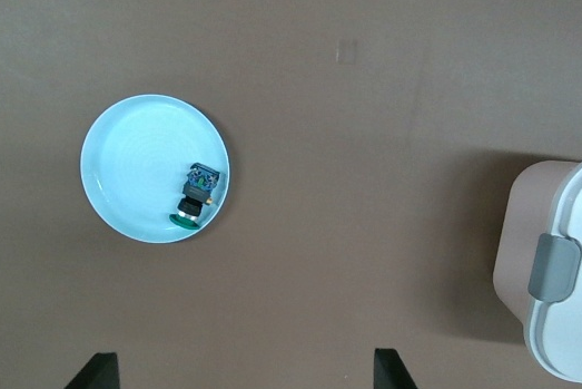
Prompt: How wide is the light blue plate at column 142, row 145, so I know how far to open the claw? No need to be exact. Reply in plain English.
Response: Just about 184 millimeters.

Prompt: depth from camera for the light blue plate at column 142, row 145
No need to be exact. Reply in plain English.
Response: The depth is 541 millimeters.

